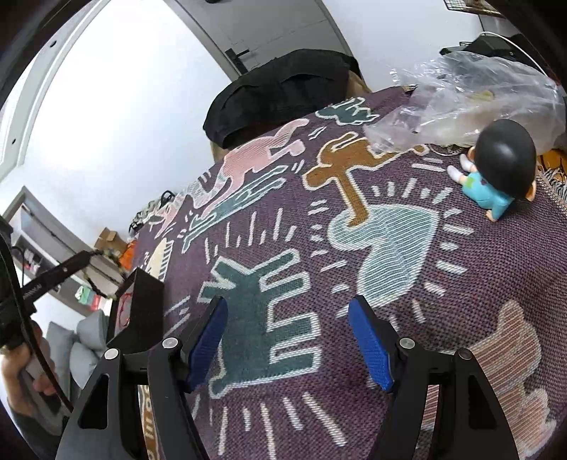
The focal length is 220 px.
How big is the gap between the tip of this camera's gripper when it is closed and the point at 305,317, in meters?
0.06

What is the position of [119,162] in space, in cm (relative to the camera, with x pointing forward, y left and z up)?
(146.0, 152.8, 73.9)

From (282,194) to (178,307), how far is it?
0.739 ft

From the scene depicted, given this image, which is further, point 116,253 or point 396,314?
point 116,253

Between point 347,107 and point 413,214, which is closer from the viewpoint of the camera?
point 413,214

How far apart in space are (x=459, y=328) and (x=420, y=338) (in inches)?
1.21

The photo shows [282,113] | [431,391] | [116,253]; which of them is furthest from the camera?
[116,253]

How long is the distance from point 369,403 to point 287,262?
0.16 meters

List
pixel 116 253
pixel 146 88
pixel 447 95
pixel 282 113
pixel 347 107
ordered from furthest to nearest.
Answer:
pixel 116 253
pixel 146 88
pixel 282 113
pixel 347 107
pixel 447 95

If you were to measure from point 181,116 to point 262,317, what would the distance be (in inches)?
68.47

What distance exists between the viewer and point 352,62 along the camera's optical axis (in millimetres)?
474

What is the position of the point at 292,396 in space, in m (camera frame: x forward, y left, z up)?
(0.142, -0.004, -0.121)

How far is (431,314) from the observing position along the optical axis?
0.421ft

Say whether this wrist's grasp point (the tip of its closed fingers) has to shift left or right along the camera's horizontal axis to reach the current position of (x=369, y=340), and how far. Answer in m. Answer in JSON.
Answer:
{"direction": "right", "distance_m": 0.035}

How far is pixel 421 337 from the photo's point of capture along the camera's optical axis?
123 millimetres

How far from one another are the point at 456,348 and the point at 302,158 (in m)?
0.33

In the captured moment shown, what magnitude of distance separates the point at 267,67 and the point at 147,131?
141.5 centimetres

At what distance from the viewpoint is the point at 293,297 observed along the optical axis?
202 millimetres

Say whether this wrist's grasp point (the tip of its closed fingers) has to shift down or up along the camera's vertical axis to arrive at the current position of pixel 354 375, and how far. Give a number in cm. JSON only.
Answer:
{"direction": "down", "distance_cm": 5.7}

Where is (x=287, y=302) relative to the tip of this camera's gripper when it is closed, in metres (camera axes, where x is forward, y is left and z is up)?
(0.072, 0.001, -0.019)

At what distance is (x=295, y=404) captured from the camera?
137 millimetres

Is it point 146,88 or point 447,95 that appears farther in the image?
point 146,88

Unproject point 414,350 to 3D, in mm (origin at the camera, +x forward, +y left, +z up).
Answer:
(67, -50, -42)

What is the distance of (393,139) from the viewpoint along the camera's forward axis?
20.7 cm

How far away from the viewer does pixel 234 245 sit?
0.967 feet

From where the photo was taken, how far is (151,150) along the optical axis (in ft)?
4.83

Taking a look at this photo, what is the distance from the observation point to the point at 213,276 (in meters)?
0.28
